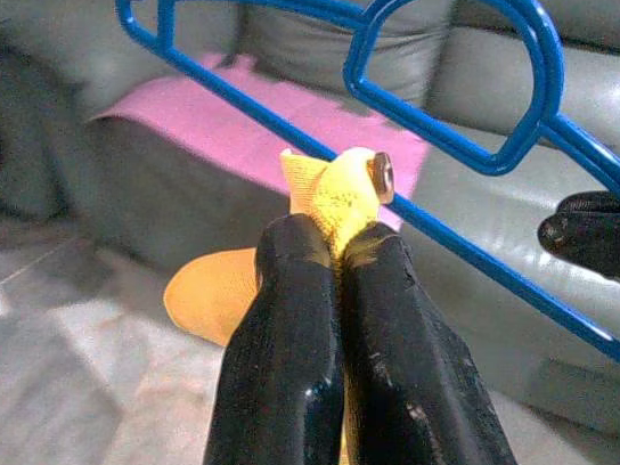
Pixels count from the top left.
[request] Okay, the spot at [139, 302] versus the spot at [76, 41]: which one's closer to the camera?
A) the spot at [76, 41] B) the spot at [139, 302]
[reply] A
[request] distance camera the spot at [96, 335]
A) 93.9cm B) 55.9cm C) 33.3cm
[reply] A
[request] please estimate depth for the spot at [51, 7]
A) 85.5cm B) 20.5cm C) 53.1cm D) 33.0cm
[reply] A
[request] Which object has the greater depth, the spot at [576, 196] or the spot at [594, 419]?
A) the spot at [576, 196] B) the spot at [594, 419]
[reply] B
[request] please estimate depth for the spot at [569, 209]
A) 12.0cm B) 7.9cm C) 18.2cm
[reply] C
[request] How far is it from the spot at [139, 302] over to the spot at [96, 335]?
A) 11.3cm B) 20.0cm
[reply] A
